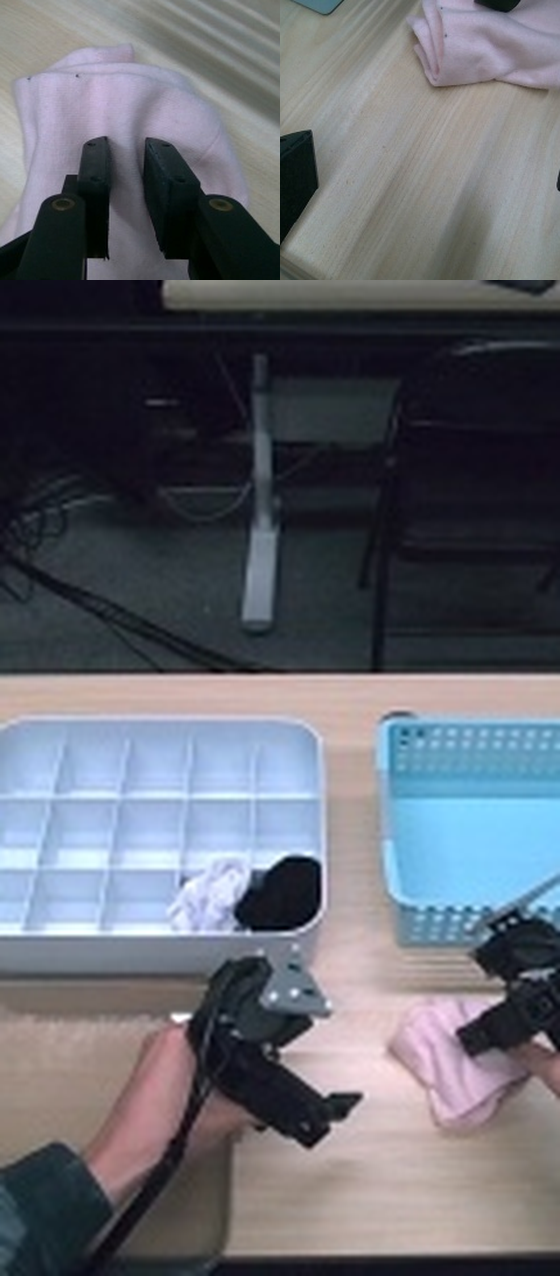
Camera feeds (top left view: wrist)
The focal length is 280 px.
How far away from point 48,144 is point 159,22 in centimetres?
7.6

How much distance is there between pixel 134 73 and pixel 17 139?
70 millimetres

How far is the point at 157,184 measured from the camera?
83 mm

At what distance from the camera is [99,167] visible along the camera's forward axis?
0.257ft

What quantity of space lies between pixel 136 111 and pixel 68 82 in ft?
0.09

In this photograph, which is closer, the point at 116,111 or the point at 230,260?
the point at 230,260

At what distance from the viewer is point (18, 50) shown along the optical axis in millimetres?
135

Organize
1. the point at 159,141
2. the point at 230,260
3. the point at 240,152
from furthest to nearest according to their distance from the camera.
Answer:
the point at 240,152 → the point at 159,141 → the point at 230,260

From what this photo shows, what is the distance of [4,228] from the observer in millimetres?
133

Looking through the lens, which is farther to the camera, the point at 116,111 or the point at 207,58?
the point at 207,58

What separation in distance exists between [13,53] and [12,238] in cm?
9.3

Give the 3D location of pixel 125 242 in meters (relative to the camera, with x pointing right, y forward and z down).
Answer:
(-0.006, 0.108, 0.040)

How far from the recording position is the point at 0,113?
0.14 metres

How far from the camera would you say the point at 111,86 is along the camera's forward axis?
10.1 centimetres

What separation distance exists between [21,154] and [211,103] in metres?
0.09

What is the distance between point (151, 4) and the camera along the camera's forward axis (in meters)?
0.13

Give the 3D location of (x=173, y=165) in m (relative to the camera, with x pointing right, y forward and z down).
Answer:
(0.009, 0.081, 0.007)

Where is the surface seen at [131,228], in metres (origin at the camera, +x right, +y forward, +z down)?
(-0.003, 0.106, 0.033)

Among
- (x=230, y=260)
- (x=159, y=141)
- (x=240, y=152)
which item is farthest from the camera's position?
(x=240, y=152)

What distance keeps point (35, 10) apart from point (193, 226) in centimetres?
12.5

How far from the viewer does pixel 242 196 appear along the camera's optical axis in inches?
4.67

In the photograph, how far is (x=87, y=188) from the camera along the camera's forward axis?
71 mm

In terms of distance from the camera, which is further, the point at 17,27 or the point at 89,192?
the point at 17,27
